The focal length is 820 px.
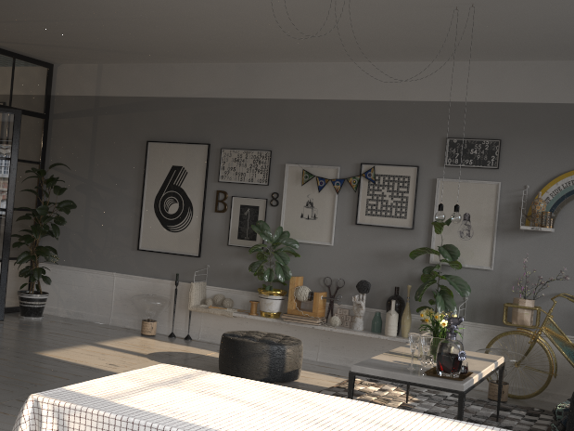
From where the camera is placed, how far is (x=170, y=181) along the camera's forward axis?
9.02 meters

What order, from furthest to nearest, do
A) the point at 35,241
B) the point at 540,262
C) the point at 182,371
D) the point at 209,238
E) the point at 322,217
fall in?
the point at 35,241, the point at 209,238, the point at 322,217, the point at 540,262, the point at 182,371

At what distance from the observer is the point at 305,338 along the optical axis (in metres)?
8.34

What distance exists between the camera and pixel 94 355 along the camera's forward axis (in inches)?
291

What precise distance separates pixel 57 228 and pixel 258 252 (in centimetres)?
234

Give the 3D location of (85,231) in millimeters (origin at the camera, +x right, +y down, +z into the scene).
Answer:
(-2360, 191, 9490)

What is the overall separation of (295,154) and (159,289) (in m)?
2.16

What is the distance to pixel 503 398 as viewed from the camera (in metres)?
7.10

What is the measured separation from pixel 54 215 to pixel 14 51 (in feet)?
6.48

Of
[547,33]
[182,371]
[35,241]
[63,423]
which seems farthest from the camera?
[35,241]

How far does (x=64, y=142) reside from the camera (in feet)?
31.7

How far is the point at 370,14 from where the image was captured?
6.29 metres

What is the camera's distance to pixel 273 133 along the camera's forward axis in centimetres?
857

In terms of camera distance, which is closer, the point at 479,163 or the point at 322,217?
the point at 479,163

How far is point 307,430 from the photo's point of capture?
8.16ft

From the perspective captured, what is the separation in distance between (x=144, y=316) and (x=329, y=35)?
142 inches

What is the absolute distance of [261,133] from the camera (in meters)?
8.62

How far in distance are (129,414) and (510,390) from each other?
5720mm

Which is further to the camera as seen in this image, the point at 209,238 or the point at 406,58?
the point at 209,238

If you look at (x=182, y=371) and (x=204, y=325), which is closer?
(x=182, y=371)

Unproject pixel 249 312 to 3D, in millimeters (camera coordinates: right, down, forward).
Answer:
(-380, 986, 8347)

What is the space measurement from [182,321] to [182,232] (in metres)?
0.97

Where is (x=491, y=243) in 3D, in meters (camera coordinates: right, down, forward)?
(1.86, 0.26, 7.62)
